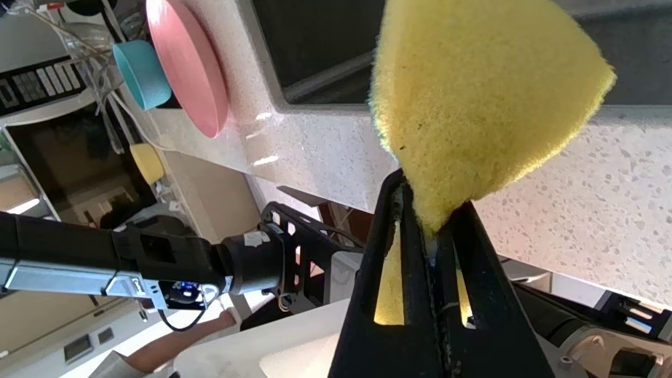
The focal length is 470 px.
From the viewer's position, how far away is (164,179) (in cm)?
151.9

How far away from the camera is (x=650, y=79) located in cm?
24.2

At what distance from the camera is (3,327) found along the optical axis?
392.8 centimetres

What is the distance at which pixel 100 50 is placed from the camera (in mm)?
1187

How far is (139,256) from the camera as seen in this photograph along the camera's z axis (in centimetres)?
58.3

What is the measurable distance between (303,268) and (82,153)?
110.4 centimetres

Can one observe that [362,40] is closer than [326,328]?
No

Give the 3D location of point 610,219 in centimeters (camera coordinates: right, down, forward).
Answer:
(14.5, 1.6, 23.5)

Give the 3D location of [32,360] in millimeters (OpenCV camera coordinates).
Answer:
(-2418, 1373, 3903)

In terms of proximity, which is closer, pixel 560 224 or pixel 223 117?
pixel 560 224

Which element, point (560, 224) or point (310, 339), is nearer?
point (560, 224)

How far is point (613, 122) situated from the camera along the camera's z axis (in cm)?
21.4

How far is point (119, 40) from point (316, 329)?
952 mm

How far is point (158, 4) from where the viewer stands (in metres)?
0.659

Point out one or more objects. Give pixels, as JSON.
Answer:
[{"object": "sponge", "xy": [477, 79]}]

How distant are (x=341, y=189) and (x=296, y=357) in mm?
180

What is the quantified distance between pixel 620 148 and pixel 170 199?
1.502 m

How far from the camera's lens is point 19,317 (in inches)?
157.05
